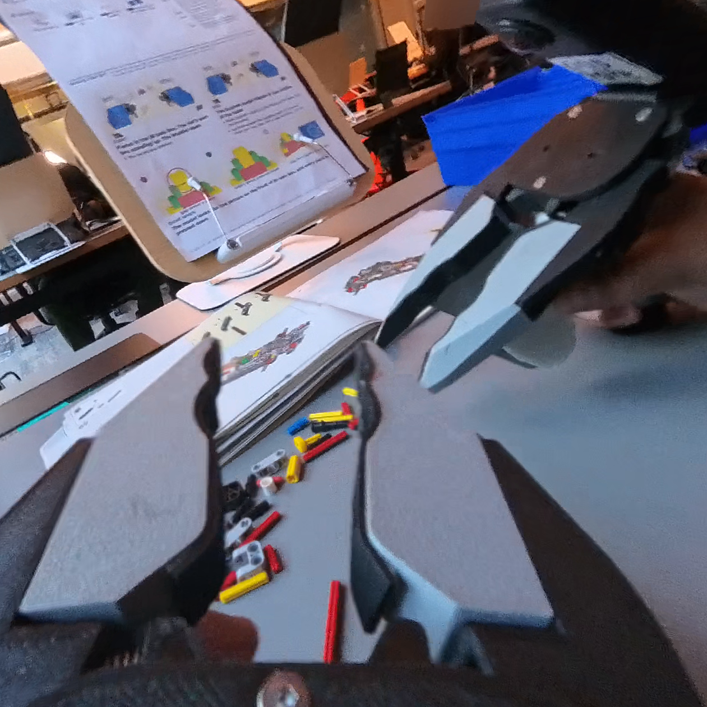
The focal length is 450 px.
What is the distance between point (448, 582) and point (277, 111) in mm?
627

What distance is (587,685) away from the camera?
0.186 ft

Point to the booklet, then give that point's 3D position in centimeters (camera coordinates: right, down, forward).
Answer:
(276, 360), at (-6.5, 0.8, 35.1)

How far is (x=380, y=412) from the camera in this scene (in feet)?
0.333

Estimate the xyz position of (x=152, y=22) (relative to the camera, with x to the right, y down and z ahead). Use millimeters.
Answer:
(-252, -398, 550)

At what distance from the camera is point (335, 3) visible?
1.879 meters

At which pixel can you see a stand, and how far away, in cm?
(171, 92), 51.9 cm

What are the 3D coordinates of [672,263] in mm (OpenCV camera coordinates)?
(140, -38, 233)

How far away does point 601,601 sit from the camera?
0.220 ft

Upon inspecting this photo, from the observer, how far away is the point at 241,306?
45.4 cm

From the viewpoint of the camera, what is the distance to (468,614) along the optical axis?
0.206ft

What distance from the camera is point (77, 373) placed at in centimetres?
50.1

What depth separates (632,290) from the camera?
237 mm
